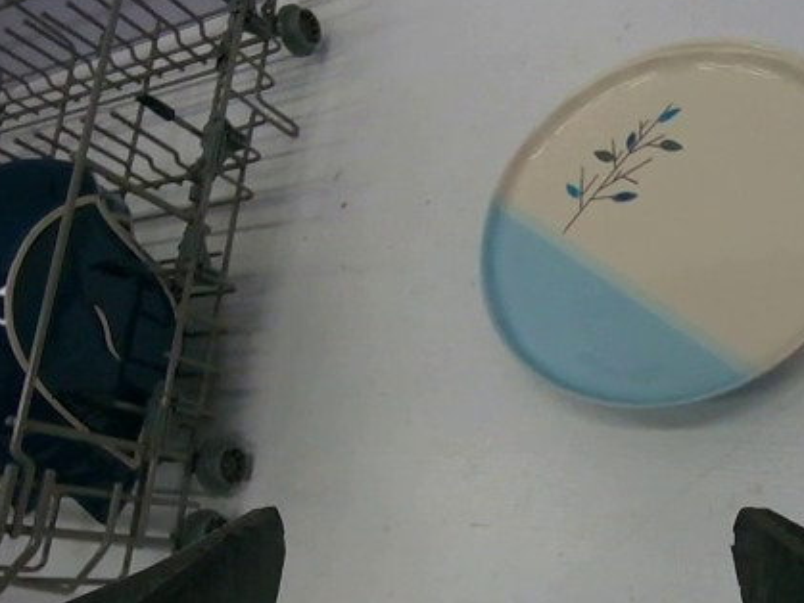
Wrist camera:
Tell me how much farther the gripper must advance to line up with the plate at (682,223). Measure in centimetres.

about 26.1 centimetres

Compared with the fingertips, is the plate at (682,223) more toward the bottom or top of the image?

top

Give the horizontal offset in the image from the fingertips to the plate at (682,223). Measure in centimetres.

right by 9.4 centimetres

